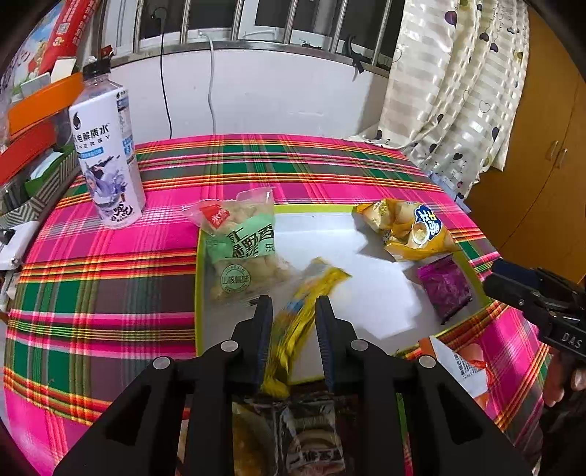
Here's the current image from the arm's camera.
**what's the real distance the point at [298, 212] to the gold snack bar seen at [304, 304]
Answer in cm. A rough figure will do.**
10 centimeters

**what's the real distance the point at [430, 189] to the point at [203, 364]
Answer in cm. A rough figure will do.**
50 centimeters

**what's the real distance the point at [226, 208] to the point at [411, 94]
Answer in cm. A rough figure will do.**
60 centimeters

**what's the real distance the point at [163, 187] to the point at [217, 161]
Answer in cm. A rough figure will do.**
10 centimeters

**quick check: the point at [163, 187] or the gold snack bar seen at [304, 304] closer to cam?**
the gold snack bar seen at [304, 304]

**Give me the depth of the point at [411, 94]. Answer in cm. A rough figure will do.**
44 centimeters

